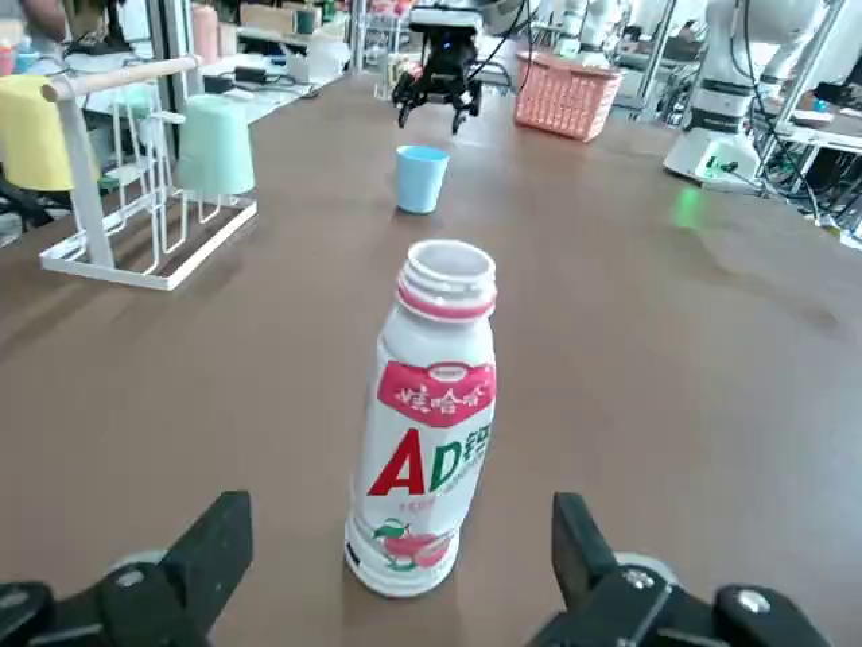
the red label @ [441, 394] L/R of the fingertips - right
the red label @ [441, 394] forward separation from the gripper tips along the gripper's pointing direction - 6cm
